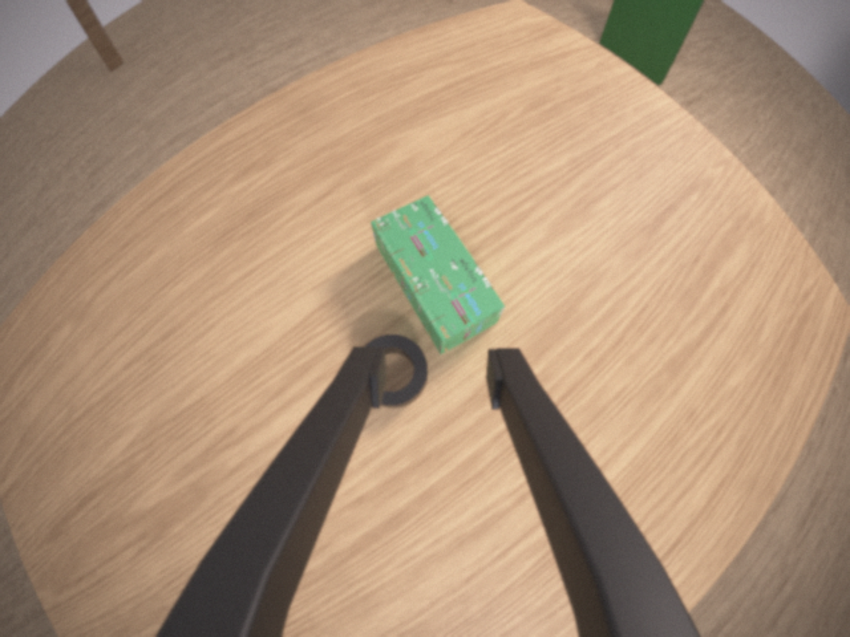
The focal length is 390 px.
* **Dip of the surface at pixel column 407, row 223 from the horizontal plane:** 0 degrees
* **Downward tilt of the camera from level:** 71 degrees
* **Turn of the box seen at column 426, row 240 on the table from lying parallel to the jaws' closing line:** 60 degrees
